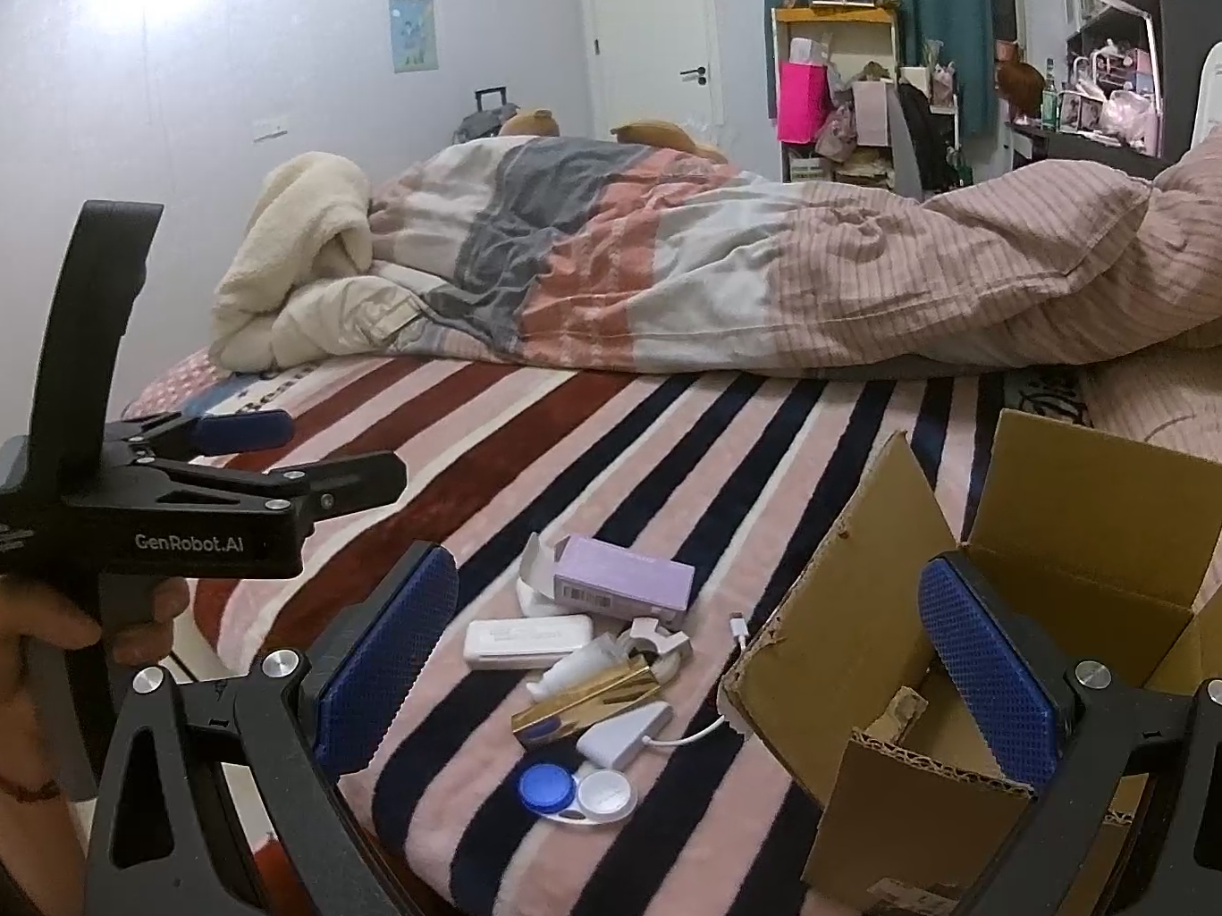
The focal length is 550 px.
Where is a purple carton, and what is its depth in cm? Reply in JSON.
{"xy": [626, 575], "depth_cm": 33.5}
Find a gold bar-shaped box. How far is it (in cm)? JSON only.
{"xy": [589, 697], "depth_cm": 26.6}
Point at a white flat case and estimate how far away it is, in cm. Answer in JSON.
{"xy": [528, 642], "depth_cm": 30.8}
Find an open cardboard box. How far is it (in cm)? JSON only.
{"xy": [1108, 600], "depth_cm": 19.2}
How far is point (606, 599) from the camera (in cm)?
32.8
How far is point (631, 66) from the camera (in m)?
3.00
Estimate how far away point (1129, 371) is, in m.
0.44
